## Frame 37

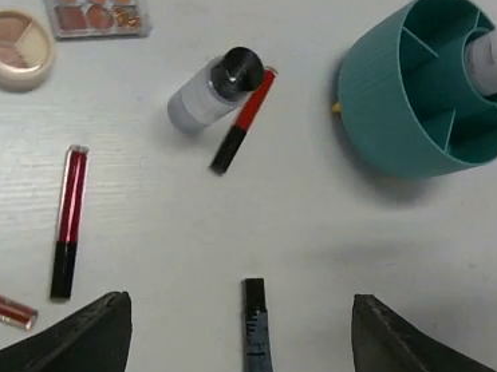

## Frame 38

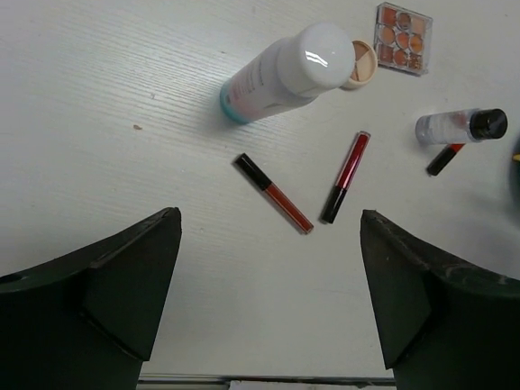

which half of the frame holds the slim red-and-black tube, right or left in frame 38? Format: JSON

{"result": "right"}

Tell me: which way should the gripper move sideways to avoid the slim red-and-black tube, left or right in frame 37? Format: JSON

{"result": "right"}

